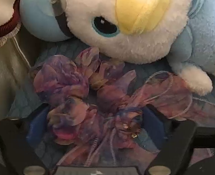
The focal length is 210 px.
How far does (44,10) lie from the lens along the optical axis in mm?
174

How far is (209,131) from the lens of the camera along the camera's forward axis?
0.092m

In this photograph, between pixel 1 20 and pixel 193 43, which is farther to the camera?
pixel 193 43

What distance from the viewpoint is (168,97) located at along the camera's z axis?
0.178 metres

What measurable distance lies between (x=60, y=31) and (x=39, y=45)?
0.164 feet

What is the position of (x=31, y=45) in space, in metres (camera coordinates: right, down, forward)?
(-0.084, -0.045, 0.223)

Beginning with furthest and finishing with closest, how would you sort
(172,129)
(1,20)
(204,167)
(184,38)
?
(184,38), (1,20), (172,129), (204,167)

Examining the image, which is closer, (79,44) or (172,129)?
(172,129)

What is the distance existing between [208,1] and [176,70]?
0.247ft

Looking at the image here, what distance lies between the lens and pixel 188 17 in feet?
0.529

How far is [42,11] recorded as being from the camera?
0.574 ft

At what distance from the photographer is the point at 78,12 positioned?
164 mm

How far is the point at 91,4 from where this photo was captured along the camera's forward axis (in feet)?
0.499

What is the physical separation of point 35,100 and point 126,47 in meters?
0.095

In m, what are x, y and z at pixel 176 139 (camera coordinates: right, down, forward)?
(0.029, 0.022, 0.084)

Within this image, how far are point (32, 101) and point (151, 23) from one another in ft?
0.409

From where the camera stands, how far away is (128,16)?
0.142m

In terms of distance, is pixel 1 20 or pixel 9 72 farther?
pixel 9 72

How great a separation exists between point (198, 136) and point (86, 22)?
12.2 cm

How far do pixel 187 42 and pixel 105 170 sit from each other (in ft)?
0.481

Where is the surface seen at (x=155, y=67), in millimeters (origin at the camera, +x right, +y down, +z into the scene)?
(49, -20, 216)

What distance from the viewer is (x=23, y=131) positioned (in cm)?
9.2

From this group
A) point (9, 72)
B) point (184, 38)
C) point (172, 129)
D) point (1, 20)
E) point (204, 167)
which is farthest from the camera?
point (9, 72)
